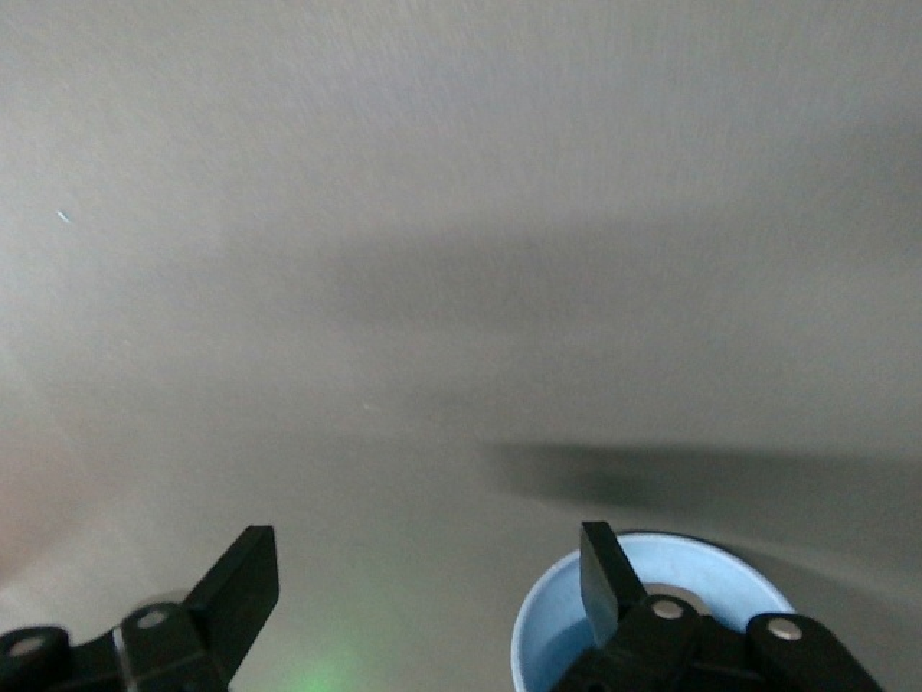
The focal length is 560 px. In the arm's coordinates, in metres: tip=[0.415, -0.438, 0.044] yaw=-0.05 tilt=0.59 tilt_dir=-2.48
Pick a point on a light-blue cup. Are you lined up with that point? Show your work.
Light-blue cup: pixel (552, 633)
Where the gripper would land: (502, 462)
Error right in the picture: about 0.035 m
Error up in the picture: about -0.029 m
Picture right, in the arm's axes = (cos(yaw), sin(yaw)) = (cos(-0.05), sin(-0.05)) = (0.999, -0.050)
Picture up, in the arm's axes = (-sin(yaw), cos(yaw)) = (0.050, 0.999)
Move = error right * picture right + error up * picture up = 0.035 * (0.999, -0.050) + (-0.029) * (0.050, 0.999) = (0.034, -0.031) m
Target = tip + move = (0.415, -0.438) + (0.034, -0.031) = (0.449, -0.469) m
Length of the move = sqrt(0.034^2 + (-0.031)^2) = 0.046 m
Lined up (within 0.02 m)? 0.046 >= 0.02, so no
